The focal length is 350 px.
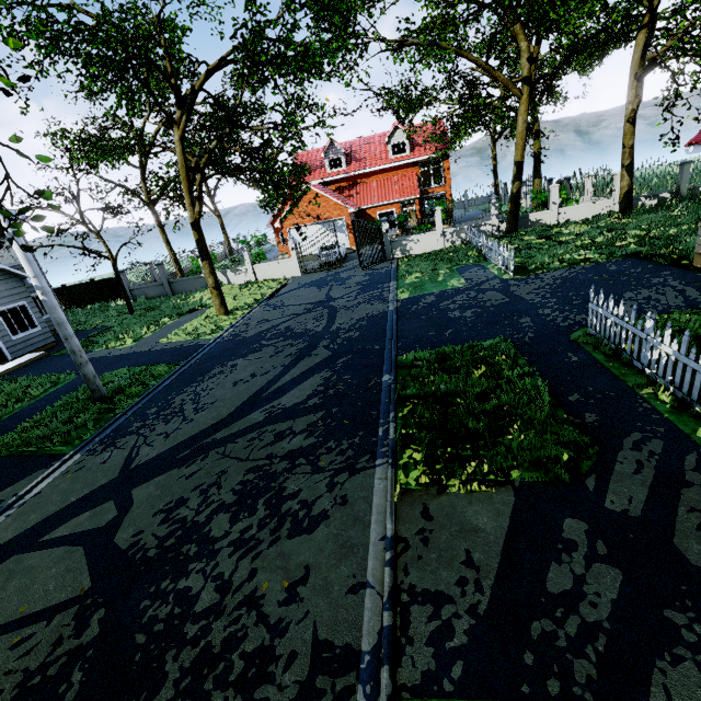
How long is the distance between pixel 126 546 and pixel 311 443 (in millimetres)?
3083

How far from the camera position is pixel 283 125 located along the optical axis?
36.4 ft

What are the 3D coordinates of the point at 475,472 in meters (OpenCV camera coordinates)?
(1.79, 1.74, 4.99)

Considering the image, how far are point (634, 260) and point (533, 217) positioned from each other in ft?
34.0

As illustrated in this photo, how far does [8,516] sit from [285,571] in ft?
18.6

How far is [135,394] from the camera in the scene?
1016 centimetres

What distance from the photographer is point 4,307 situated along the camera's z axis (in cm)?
1513

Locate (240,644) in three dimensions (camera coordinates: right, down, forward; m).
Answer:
(-1.12, 3.00, 3.58)

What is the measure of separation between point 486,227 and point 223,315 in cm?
1630

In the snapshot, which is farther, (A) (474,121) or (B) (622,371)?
(A) (474,121)

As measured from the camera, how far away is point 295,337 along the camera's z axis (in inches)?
475

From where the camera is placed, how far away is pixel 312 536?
4605mm

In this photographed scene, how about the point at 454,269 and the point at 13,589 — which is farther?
the point at 454,269

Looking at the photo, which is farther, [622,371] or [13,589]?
[622,371]

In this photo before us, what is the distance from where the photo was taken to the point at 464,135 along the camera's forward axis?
21312 mm

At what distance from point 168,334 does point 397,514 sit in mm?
13817

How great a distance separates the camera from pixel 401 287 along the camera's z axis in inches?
618

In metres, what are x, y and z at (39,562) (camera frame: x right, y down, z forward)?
(-4.50, 3.07, 5.08)

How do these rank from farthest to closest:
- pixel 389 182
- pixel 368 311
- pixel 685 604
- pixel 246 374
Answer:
pixel 389 182 → pixel 368 311 → pixel 246 374 → pixel 685 604

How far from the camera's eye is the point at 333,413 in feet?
23.7

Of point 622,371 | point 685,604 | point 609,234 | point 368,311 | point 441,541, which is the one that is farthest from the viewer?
point 609,234

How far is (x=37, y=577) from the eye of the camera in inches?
190

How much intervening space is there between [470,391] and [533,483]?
2.31 meters
